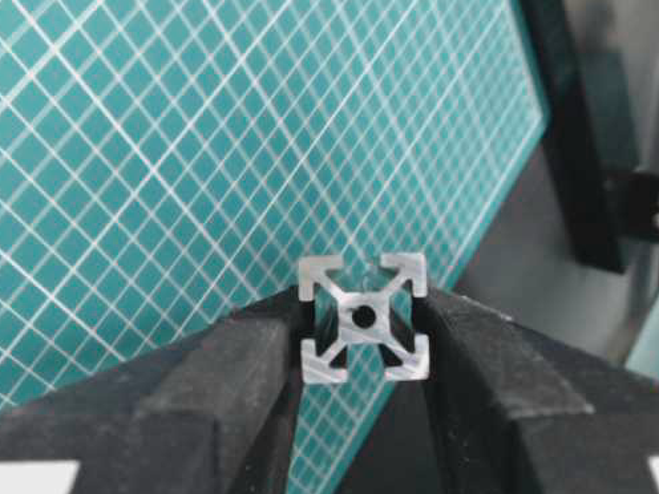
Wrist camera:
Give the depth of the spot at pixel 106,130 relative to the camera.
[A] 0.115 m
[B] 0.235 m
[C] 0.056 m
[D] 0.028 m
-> [B]
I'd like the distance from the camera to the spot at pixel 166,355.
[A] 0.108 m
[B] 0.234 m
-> [A]
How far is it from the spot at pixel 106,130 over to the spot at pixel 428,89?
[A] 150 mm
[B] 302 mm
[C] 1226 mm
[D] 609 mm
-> [A]
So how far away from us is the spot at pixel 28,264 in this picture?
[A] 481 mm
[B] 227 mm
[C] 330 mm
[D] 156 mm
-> [B]
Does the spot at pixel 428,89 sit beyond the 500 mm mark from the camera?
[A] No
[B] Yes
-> [A]
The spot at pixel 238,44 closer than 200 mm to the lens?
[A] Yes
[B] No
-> [B]
